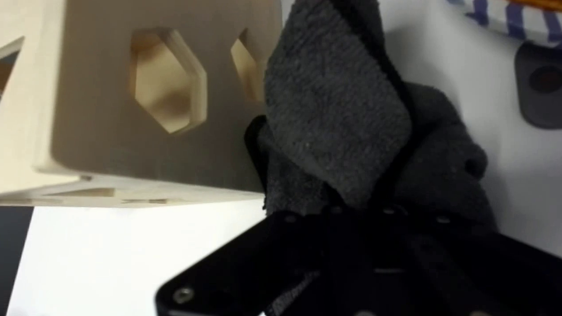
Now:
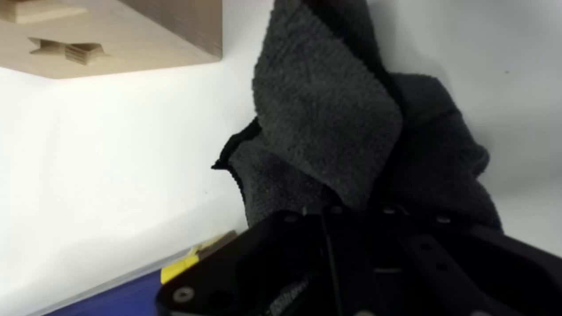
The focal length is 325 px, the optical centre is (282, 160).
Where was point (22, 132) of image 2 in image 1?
[105, 256]
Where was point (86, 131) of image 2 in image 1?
[160, 259]
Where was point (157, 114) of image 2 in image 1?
hidden
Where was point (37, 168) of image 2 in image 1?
[115, 292]
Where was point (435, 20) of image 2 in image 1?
[515, 162]
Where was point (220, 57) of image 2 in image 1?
hidden
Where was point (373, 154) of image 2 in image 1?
moved
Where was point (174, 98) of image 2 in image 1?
[242, 231]
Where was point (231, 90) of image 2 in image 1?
hidden
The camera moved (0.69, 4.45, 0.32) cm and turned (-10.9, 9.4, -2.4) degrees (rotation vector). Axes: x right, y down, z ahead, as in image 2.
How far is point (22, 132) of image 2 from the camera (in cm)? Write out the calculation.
Match in image 1: (105, 256)
Lens distortion: small
With the camera's turn undone = (105, 256) rotated by (10.9, -9.4, 2.4) degrees = (34, 189)
Parallax in y = 189 - 132 = 57 px
Pixels from centre = 189 - 160 = 29 px
Depth = (focal length · move down - pixels from centre · move ahead) / parallax = (325 · 4.45 - 29 · 0.32) / 57 = (1446.25 - 9.28) / 57 = 1436.97 / 57 = 25.2 cm
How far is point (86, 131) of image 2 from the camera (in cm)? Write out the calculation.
Match in image 1: (160, 259)
Lens distortion: small
With the camera's turn undone = (160, 259) rotated by (10.9, -9.4, 2.4) degrees = (98, 193)
Parallax in y = 193 - 131 = 62 px
Pixels from centre = 193 - 160 = 33 px
Depth = (focal length · move down - pixels from centre · move ahead) / parallax = (325 · 4.45 - 33 · 0.32) / 62 = (1446.25 - 10.56) / 62 = 1435.69 / 62 = 23.2 cm
